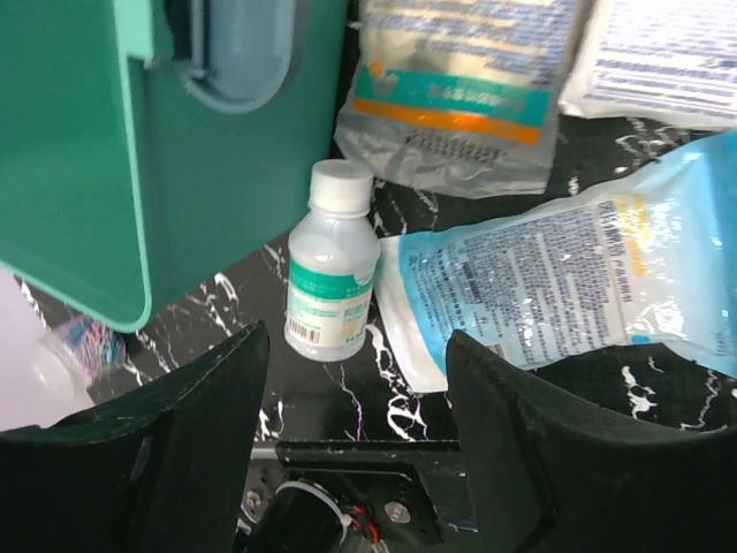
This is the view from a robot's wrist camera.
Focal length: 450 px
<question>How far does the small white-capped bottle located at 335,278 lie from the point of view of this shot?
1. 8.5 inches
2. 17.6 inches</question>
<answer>1</answer>
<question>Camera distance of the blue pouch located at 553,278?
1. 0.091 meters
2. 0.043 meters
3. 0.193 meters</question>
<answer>3</answer>
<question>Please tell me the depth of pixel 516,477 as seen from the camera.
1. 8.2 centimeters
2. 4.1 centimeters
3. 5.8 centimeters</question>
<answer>1</answer>
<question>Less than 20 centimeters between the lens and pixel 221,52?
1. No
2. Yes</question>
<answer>2</answer>
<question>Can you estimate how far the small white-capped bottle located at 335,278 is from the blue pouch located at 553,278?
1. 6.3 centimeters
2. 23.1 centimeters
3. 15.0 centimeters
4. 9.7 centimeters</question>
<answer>4</answer>
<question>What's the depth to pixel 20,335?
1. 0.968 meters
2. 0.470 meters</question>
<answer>2</answer>
